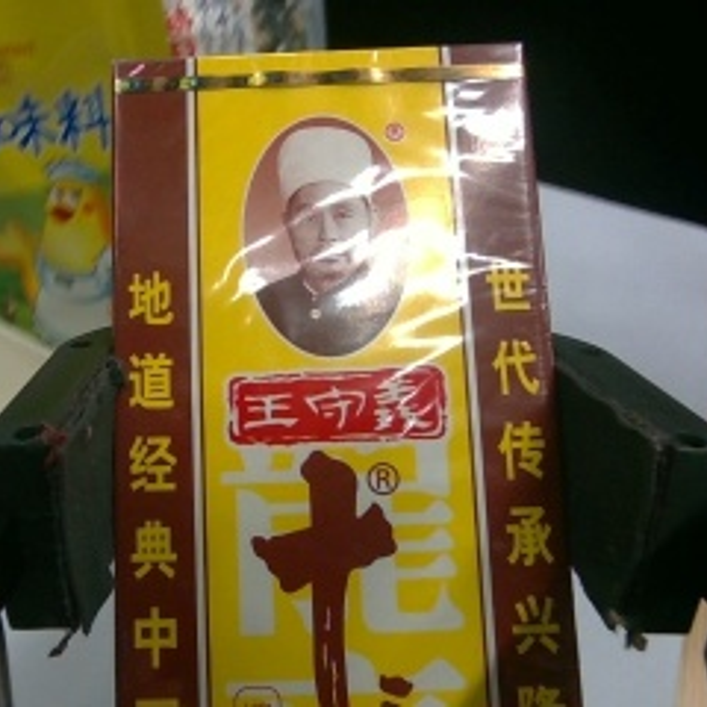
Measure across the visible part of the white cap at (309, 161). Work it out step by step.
Real size ≈ 1.2 cm
Endpoints: (277, 166), (370, 152)
Apparent size = sqrt((370 - 277)^2 + (166 - 152)^2) = 94 px
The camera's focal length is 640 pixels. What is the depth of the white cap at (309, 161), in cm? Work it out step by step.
Distance from the camera = focal length * real size / apparent size = 640 * 1.2 / 94 = 8.2 cm
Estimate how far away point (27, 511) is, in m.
0.062
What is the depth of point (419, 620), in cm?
7.1
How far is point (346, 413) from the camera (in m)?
0.075
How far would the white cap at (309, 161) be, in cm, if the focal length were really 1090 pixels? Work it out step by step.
Distance from the camera = focal length * real size / apparent size = 1090 * 1.2 / 94 = 13.9 cm
